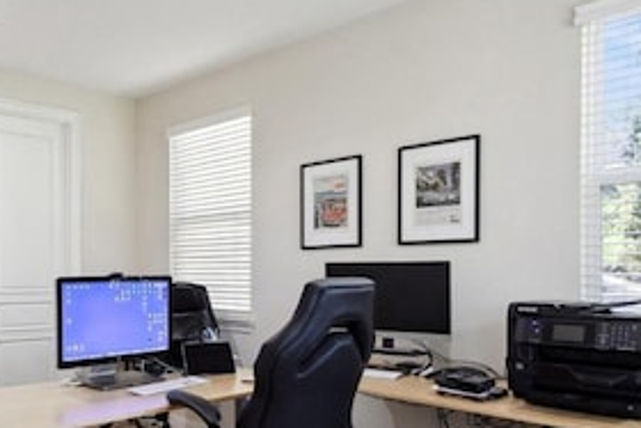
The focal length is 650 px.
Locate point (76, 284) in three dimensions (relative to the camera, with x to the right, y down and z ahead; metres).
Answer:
(-0.99, 0.29, 2.48)

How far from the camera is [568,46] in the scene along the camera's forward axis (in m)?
3.20

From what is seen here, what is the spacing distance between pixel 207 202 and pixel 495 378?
8.02 feet

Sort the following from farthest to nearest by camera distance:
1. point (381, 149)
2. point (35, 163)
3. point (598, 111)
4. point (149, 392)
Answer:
point (35, 163), point (381, 149), point (598, 111), point (149, 392)

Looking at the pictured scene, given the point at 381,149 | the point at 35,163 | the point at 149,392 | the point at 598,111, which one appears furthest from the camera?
the point at 35,163

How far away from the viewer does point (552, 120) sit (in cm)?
321

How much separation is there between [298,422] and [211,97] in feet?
9.99

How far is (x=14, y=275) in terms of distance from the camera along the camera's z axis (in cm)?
432

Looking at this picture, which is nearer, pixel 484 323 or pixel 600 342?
pixel 600 342

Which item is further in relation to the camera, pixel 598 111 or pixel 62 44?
pixel 62 44

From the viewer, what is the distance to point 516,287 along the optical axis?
3.25 meters

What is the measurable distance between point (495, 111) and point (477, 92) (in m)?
0.13

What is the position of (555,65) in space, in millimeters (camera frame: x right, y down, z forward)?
(971, -630, 3230)

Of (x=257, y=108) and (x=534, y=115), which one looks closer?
(x=534, y=115)

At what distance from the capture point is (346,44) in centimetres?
393

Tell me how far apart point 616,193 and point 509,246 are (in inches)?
18.4

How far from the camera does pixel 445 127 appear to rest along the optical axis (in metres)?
3.53

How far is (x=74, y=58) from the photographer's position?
419 centimetres

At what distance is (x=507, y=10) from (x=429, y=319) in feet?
4.84

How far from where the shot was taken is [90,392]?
7.87ft

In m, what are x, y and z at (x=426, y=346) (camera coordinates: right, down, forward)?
(0.51, 0.68, 3.45)

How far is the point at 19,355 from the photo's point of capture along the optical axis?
14.0ft

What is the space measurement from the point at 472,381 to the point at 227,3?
7.33 feet
